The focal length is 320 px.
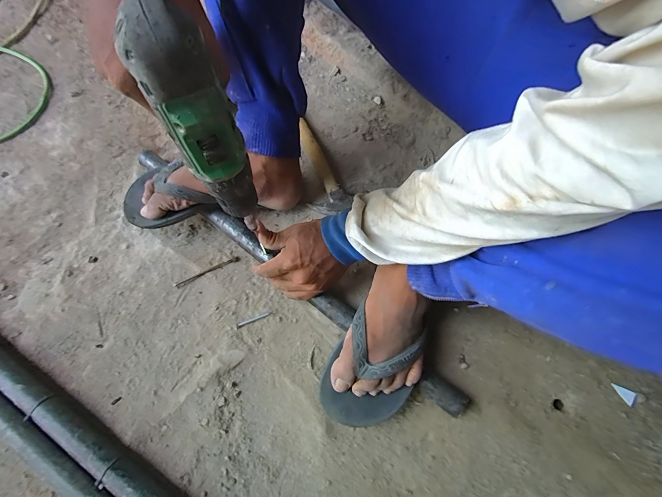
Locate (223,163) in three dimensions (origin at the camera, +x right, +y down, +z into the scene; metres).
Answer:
(-0.082, -0.065, 0.241)

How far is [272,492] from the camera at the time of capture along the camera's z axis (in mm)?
376

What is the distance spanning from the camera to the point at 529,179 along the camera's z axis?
0.20 metres

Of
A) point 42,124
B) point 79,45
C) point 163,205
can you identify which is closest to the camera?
point 163,205

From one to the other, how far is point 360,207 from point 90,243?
430 millimetres

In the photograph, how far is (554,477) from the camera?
386 millimetres

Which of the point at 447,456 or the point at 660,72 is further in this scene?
the point at 447,456

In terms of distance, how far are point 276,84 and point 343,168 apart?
20.4 centimetres

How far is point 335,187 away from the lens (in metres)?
0.52

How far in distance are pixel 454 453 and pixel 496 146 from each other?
0.37 m

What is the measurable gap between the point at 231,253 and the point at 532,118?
40.8 centimetres

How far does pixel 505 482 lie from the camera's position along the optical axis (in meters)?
0.38

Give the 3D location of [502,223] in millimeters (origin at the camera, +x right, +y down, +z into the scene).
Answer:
(127, -19, 235)

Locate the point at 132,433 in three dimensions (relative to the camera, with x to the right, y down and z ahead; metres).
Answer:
(-0.247, 0.231, 0.395)

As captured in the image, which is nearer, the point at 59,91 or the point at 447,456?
the point at 447,456

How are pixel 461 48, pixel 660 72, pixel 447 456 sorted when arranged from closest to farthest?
pixel 660 72, pixel 461 48, pixel 447 456

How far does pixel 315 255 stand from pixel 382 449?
0.844ft

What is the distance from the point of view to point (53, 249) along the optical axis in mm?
483

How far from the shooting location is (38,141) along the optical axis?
1.787 ft

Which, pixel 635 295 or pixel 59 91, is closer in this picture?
pixel 635 295

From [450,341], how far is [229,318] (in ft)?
1.03

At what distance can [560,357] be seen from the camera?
44.0 centimetres

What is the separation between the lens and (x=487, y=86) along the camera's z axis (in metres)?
0.34
